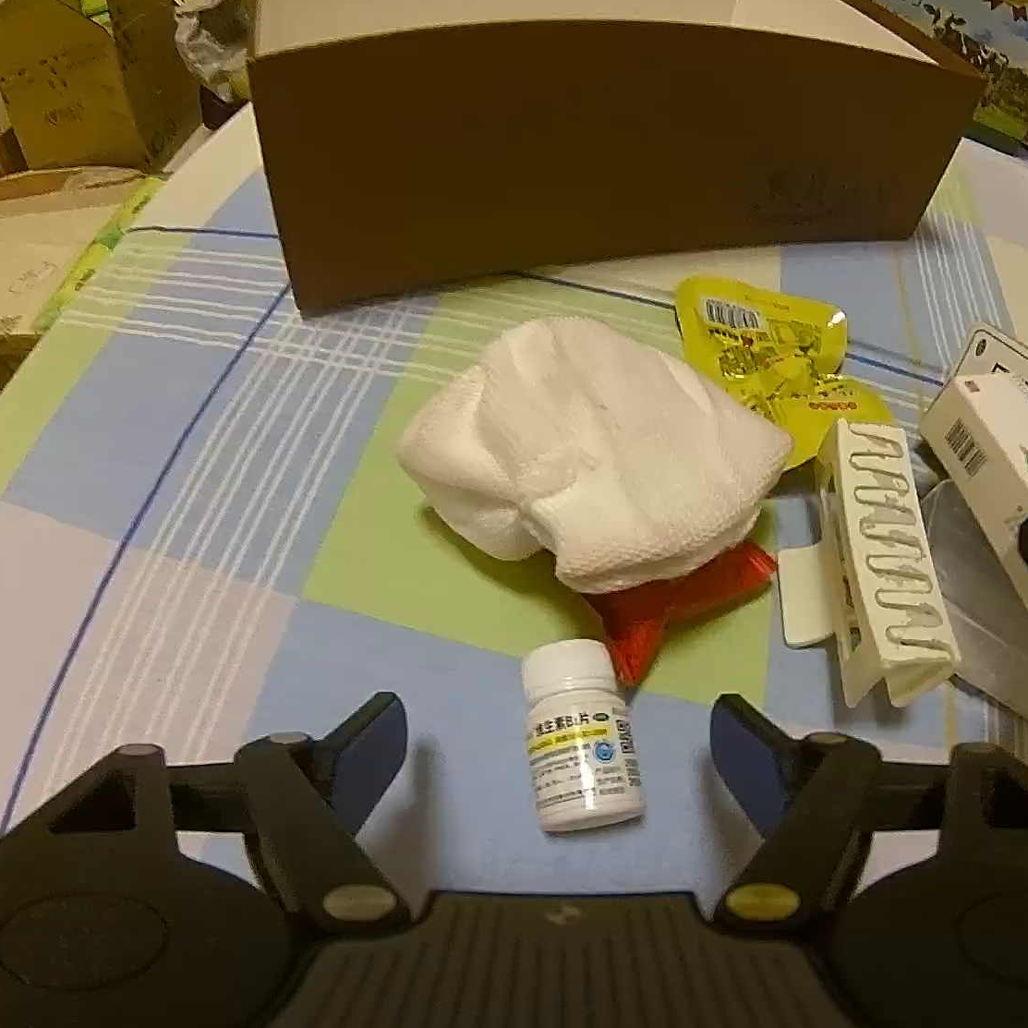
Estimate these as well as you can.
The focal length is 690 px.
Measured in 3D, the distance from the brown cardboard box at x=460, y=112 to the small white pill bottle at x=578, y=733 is 20.7 cm.
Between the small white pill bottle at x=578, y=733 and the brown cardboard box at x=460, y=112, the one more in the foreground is the small white pill bottle.
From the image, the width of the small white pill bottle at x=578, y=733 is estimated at 2.6 cm.
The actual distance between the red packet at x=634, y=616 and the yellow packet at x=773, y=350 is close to 13.7 cm.
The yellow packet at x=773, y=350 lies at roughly 26.1 cm from the camera.
